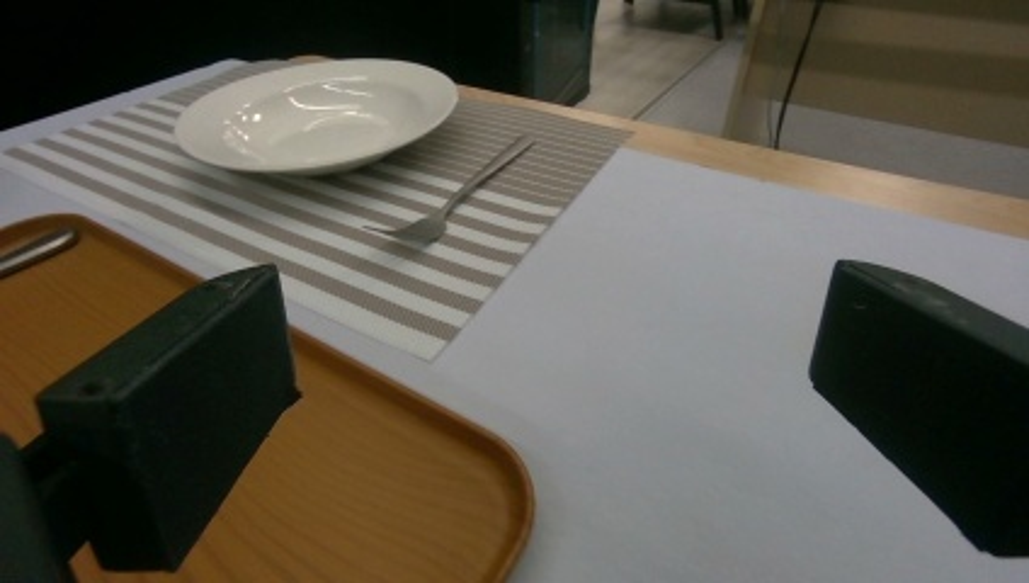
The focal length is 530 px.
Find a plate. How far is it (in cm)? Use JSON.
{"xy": [311, 117], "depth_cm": 46.0}
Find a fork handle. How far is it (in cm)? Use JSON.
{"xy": [522, 142], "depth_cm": 43.1}
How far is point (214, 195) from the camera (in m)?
0.38
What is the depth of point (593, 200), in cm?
36.4
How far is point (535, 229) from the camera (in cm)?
33.8
